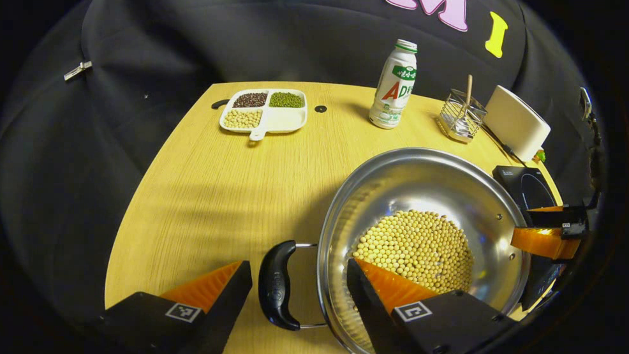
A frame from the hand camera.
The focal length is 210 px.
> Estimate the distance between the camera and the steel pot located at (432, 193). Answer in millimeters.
248 mm
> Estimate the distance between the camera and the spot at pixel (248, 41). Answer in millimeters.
403 mm
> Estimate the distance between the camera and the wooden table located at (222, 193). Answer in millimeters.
241 mm
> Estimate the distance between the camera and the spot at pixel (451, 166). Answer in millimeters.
222 mm
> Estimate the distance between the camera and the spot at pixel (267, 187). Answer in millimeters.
257 mm
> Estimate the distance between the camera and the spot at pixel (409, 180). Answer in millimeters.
237 mm
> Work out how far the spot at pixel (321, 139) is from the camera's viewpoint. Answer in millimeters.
338 mm
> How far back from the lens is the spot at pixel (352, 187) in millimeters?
185 mm
